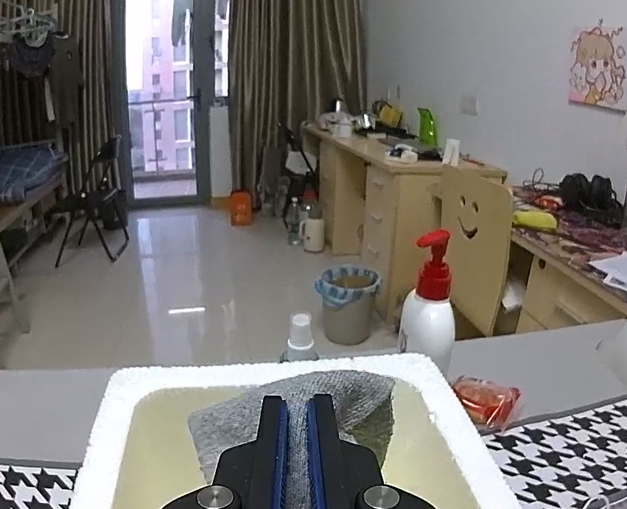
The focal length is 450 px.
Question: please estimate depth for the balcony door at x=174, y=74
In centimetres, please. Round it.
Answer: Close to 353 cm.

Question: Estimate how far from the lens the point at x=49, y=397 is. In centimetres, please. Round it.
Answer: The camera is 42 cm from the point at x=49, y=397.

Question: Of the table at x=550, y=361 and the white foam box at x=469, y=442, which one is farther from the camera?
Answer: The table sits farther back.

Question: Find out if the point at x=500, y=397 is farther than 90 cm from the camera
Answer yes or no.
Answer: No

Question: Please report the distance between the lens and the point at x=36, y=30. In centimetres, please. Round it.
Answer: Looks like 221 cm.

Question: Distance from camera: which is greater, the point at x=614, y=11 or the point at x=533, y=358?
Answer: The more distant is the point at x=614, y=11.

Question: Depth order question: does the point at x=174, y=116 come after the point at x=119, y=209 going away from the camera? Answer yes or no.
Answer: Yes

